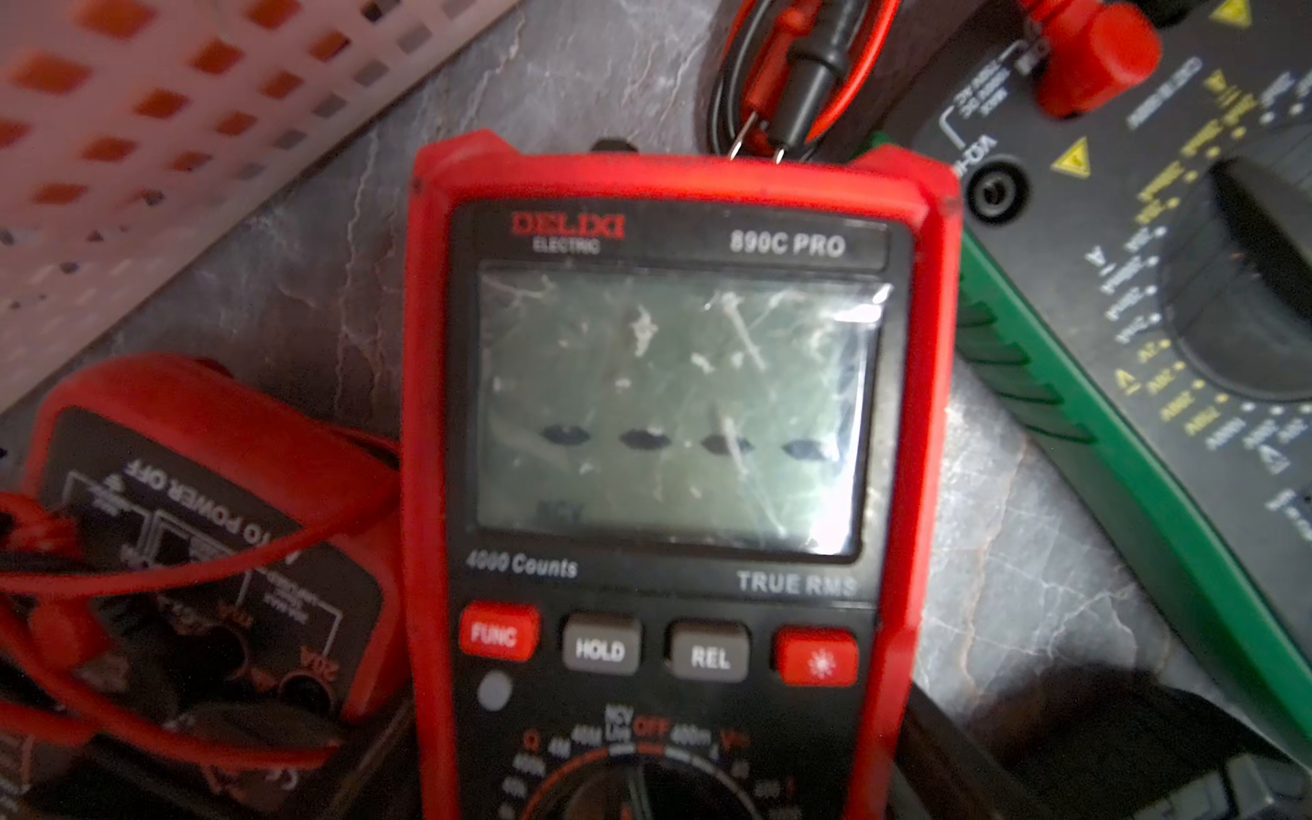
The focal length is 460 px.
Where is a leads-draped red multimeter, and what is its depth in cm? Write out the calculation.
Pixel: (680, 329)
Edges: (402, 473), (935, 495)
Apparent size = sqrt((935 - 402)^2 + (495 - 473)^2) = 533 px
Actual size: about 7.4 cm
Depth = focal length * actual size / apparent size = 460 * 7.4 / 533 = 6.4 cm
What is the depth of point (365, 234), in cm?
11.4
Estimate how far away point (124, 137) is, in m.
0.06
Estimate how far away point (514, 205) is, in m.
0.06
